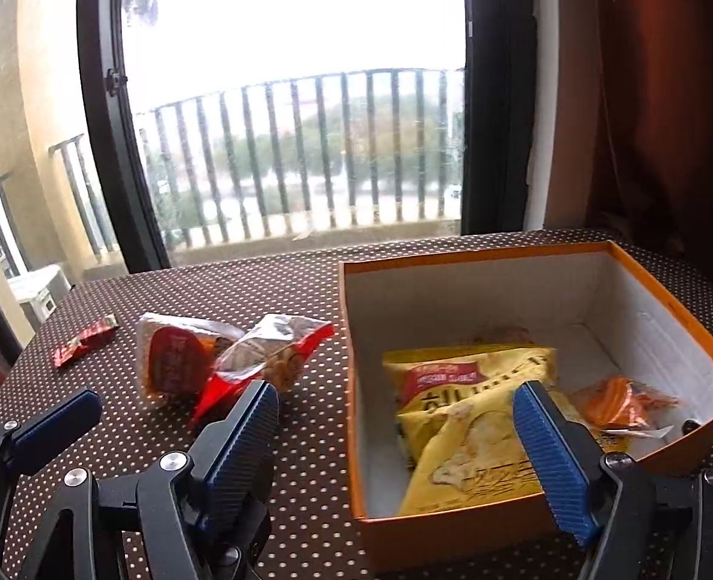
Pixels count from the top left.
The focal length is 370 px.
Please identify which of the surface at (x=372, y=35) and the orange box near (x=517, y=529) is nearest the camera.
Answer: The orange box near (x=517, y=529).
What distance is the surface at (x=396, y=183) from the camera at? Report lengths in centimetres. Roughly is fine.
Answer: 78 centimetres.
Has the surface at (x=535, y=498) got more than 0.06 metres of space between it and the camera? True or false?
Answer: True.
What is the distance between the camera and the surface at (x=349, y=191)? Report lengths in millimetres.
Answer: 790 millimetres.
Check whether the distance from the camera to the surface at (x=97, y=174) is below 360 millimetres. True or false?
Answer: False.
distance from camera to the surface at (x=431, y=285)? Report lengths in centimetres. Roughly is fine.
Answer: 35 centimetres.
